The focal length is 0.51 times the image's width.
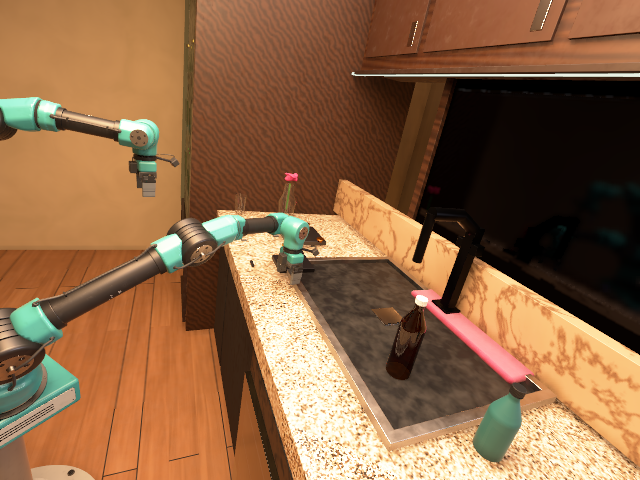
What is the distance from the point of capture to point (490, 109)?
1387 millimetres

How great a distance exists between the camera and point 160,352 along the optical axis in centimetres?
214.5

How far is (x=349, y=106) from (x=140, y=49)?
1842mm

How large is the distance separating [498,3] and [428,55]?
35.5cm

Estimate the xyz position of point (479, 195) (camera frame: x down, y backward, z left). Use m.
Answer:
(-0.190, -1.432, -0.682)

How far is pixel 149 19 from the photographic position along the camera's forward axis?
8.610 ft

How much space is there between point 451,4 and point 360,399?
148.7 centimetres

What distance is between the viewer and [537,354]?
3.478 ft

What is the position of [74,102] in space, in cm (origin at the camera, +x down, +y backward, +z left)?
(-109.4, -266.4, 195.3)

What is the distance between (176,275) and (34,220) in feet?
4.195

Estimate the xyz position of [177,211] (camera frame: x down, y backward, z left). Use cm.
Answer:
(-28.1, -330.4, 140.6)

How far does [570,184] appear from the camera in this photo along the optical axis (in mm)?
1106

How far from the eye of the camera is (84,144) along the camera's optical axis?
9.190 feet

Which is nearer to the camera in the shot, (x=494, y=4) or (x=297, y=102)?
(x=494, y=4)

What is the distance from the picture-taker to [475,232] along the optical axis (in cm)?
121.6

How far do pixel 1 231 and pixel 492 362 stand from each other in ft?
12.231

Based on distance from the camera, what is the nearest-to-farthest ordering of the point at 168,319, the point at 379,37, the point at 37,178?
the point at 379,37, the point at 168,319, the point at 37,178

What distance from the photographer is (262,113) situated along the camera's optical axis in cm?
195.7

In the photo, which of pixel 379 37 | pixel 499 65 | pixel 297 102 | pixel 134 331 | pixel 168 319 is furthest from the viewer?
pixel 168 319

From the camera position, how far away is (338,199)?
2330 mm

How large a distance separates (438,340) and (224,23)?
5.899 feet

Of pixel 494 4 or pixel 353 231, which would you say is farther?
pixel 353 231

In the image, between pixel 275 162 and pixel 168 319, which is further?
pixel 168 319
